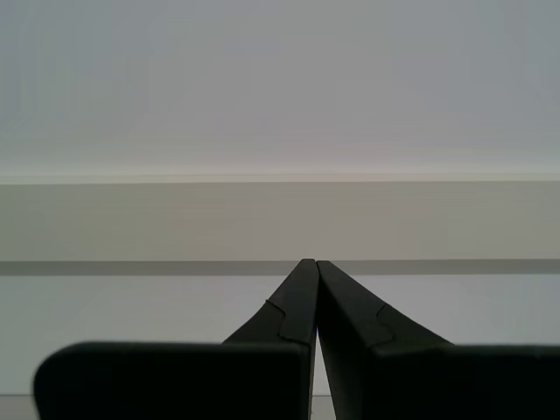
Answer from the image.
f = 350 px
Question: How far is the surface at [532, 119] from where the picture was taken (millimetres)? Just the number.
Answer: 353

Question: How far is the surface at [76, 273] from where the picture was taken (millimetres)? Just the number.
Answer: 422

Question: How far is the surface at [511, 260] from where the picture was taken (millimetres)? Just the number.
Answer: 387

